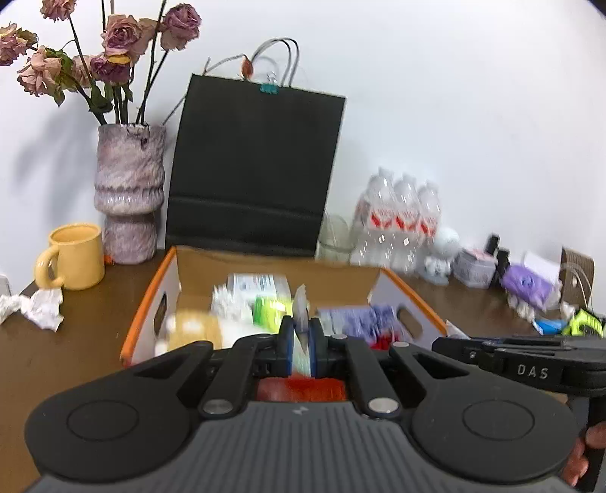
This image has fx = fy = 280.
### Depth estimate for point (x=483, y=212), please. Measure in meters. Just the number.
0.668

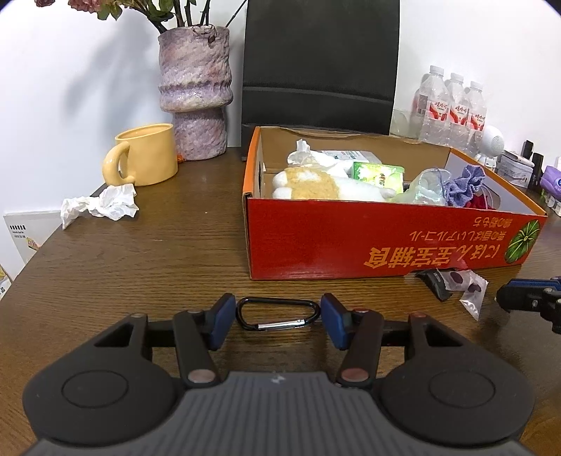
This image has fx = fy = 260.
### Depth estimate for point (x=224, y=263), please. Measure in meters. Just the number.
0.216

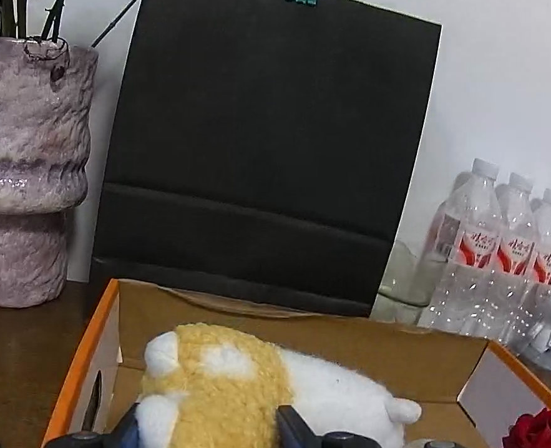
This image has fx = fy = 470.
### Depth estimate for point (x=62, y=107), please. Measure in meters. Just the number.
0.346

